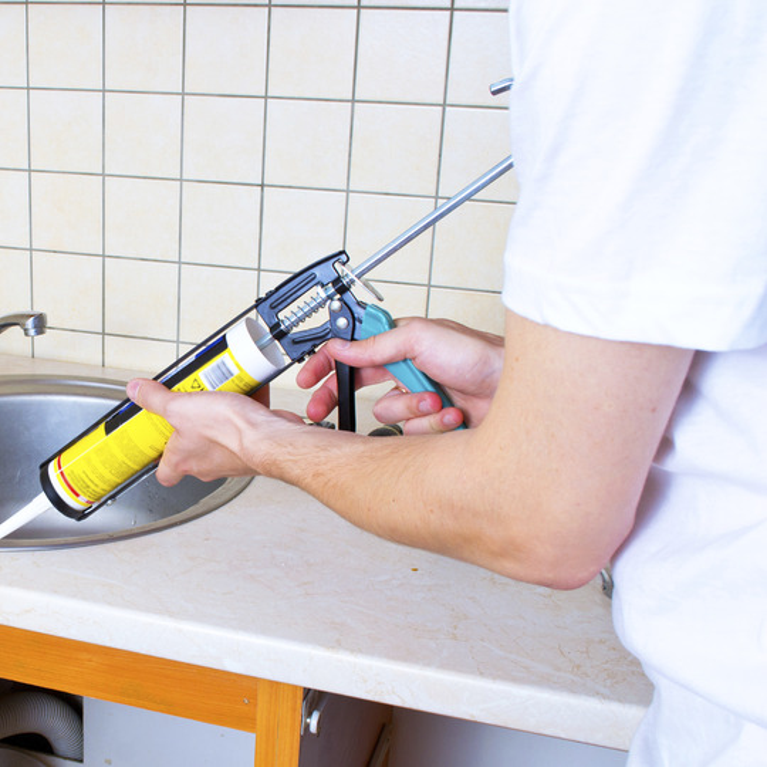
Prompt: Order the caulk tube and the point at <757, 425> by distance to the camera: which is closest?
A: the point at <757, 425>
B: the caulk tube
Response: A

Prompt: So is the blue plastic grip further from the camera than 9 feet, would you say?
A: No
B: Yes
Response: A

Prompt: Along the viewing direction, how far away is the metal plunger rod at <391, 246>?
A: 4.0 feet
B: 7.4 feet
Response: A

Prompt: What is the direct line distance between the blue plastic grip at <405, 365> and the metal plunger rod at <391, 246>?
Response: 0.3 feet

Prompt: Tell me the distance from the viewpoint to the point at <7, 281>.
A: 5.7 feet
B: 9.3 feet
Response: A

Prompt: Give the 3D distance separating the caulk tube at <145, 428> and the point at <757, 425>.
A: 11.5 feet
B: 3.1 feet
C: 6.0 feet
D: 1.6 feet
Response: D

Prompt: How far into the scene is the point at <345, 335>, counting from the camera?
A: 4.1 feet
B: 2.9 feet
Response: A

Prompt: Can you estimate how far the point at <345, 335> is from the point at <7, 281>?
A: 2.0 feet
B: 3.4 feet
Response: A

